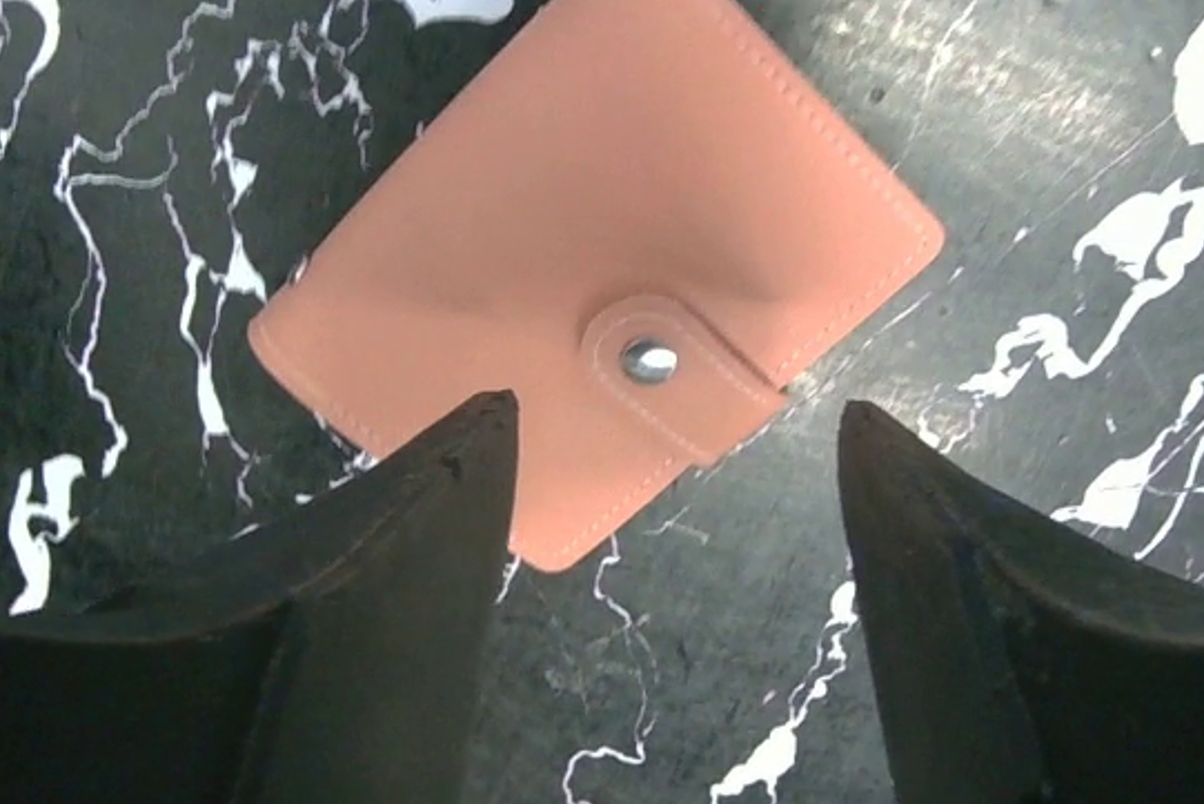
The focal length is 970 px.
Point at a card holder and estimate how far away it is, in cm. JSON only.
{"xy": [642, 228], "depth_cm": 16.6}
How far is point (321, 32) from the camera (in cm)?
17.3
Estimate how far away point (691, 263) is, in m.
0.168
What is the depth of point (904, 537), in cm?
10.7
